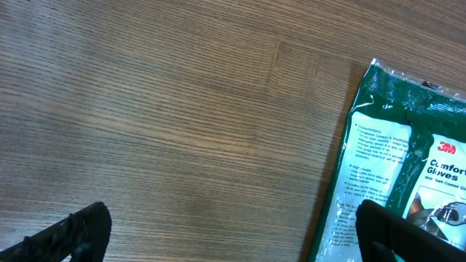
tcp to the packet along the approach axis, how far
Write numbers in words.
eleven centimetres
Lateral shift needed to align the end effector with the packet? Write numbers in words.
right fifteen centimetres
